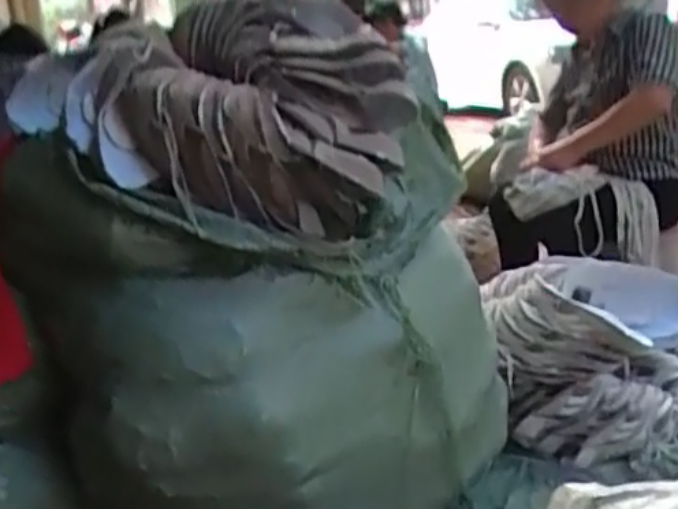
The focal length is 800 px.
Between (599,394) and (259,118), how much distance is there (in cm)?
71.6

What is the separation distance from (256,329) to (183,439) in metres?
0.158

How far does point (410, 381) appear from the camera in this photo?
1.069 meters

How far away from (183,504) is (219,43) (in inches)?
32.22

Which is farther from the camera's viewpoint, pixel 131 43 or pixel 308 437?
pixel 131 43

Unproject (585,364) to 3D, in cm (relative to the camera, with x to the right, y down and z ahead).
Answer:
(39.9, 17.8, 130.9)

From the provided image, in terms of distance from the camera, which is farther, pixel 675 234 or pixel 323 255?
pixel 675 234

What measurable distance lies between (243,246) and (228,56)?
1.743 feet

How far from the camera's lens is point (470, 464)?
3.852 ft

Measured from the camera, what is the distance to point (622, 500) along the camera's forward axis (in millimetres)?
838

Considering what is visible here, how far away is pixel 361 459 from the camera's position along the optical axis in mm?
1034

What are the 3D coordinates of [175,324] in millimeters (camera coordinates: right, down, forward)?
(-199, 86, 974)

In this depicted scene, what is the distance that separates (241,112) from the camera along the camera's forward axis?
3.481 feet

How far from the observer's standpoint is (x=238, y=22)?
4.806 feet

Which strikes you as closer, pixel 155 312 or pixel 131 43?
pixel 155 312

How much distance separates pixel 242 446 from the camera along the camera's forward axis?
984mm

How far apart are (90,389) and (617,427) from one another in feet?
2.776

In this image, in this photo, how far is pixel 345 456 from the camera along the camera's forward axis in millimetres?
1014

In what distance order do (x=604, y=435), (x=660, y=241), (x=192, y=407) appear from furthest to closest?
1. (x=660, y=241)
2. (x=604, y=435)
3. (x=192, y=407)

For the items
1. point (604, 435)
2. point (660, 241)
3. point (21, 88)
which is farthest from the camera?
point (660, 241)

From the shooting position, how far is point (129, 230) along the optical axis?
995 mm

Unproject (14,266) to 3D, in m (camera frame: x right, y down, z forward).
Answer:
(-0.446, 0.016, 1.096)

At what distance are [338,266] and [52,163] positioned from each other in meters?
0.391
